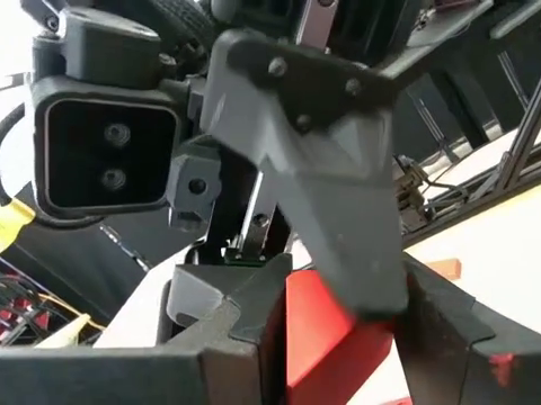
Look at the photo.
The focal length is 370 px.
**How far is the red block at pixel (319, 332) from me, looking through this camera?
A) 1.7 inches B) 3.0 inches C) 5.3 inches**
B) 3.0 inches

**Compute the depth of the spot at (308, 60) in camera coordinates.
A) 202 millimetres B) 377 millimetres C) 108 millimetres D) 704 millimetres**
C) 108 millimetres

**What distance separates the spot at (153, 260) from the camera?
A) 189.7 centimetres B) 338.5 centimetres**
B) 338.5 centimetres

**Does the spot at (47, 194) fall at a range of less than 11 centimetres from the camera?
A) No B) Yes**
A) No

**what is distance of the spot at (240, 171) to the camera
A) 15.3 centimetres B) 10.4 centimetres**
A) 15.3 centimetres

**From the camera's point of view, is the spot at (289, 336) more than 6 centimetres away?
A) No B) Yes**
B) Yes

